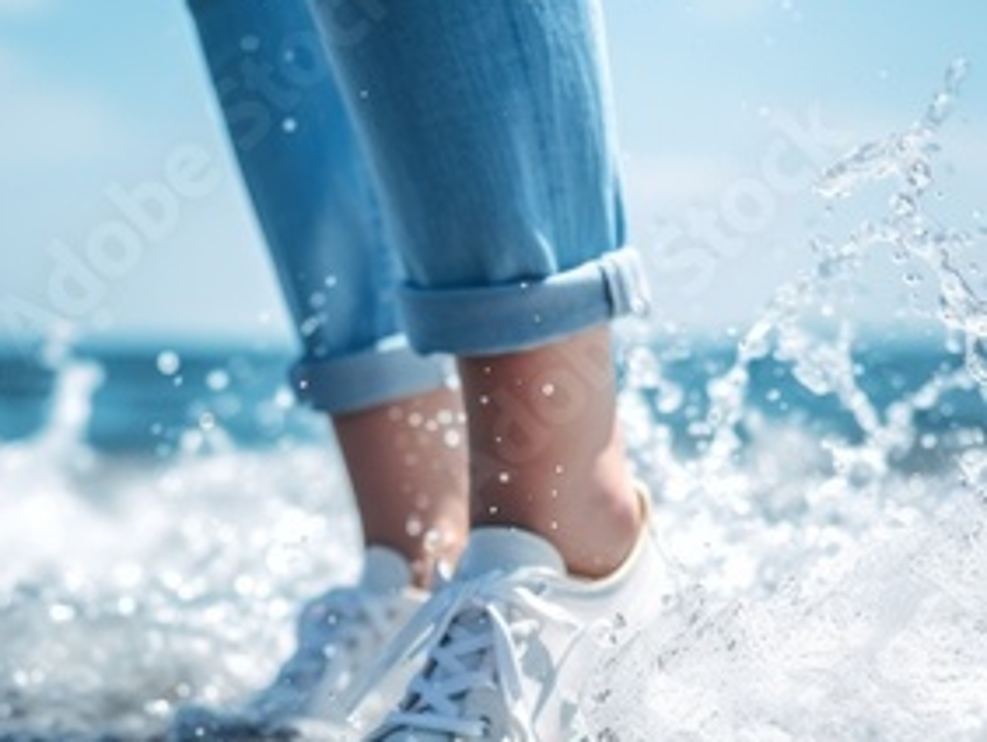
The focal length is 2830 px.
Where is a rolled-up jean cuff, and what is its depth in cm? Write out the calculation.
Location: (526, 309)
Edges: (407, 330), (645, 285)
Size in the image = sqrt((645 - 407)**2 + (330 - 285)**2) = 242 px
Actual size ~ 12.8 cm
Distance = focal length * actual size / size in the image = 2830 * 12.8 / 242 = 149.7 cm
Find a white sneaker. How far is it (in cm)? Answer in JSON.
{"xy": [484, 698], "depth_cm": 148.4}
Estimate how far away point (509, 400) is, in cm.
151.7
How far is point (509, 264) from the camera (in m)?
1.49
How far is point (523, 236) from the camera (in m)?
1.48
